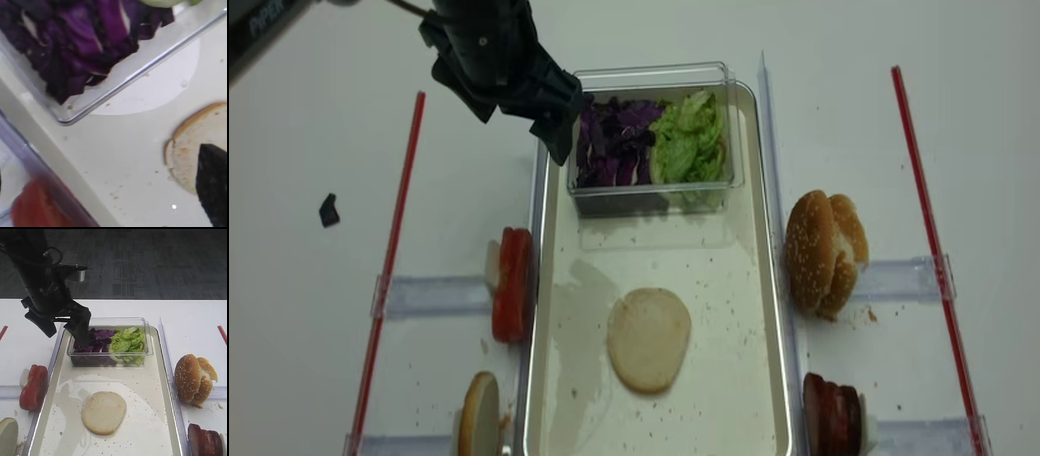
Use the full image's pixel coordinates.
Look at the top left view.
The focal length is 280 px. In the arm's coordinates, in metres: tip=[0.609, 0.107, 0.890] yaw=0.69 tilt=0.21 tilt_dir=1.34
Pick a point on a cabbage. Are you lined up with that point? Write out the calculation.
Cabbage: pixel (67, 31)
Where the gripper would land: (75, 106)
Error right in the image ≈ -0.007 m
Error up in the image ≈ 0.056 m
Image right, in the arm's axes = (cos(yaw), sin(yaw)) = (cos(0.69), sin(0.69)) = (0.771, 0.637)
Image up, in the arm's axes = (-sin(yaw), cos(yaw)) = (-0.637, 0.771)
Move = error right * image right + error up * image up = -0.007 * (0.771, 0.637) + 0.056 * (-0.637, 0.771) = (-0.041, 0.039) m
Target = tip + move = (0.609, 0.107) + (-0.041, 0.039) = (0.568, 0.146) m
Length of the move = sqrt((-0.041)^2 + 0.039^2) = 0.057 m
Lined up (within 0.02 m)? 0.057 >= 0.02, so no
